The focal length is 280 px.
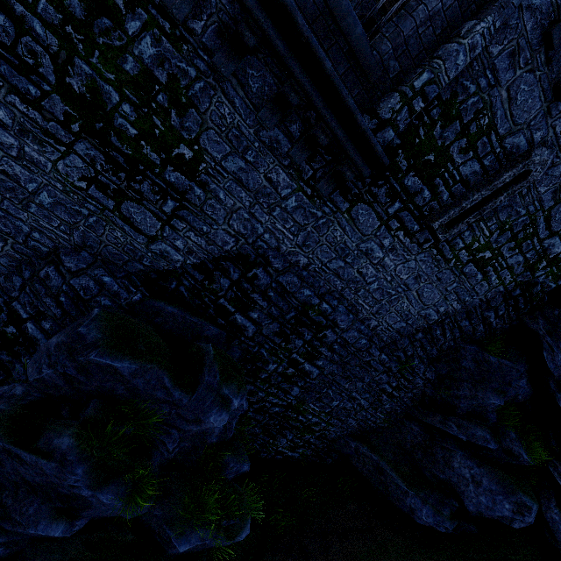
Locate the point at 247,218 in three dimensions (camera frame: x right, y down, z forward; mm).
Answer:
(-738, -1388, 6301)

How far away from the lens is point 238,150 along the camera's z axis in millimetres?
5410

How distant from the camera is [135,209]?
234 inches

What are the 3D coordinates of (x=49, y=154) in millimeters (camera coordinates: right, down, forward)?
(-4243, -2311, 5152)

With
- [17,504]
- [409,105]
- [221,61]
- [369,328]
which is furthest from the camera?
[369,328]

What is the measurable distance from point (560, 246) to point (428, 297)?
361cm

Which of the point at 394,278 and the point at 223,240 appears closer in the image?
the point at 223,240

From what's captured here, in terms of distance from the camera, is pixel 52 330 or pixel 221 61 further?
pixel 52 330

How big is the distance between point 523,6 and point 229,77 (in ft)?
15.9

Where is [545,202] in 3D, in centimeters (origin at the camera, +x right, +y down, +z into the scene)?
(639, -189, 676)

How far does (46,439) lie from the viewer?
17.2ft

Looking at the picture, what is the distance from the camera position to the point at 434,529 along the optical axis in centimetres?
1096

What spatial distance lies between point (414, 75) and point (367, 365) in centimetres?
814

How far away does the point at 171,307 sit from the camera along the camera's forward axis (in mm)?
6949

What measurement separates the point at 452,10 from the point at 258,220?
16.2 feet

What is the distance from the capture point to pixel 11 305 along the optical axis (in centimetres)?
657

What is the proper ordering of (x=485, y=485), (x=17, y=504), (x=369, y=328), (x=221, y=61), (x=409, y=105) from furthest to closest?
(x=485, y=485) > (x=369, y=328) > (x=17, y=504) > (x=409, y=105) > (x=221, y=61)

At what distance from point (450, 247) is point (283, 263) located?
442cm

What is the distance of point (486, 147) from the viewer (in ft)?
19.1

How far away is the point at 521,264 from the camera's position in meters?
7.94

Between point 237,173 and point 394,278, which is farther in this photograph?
point 394,278

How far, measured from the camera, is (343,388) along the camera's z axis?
1017cm

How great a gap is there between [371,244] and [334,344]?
3.31 m
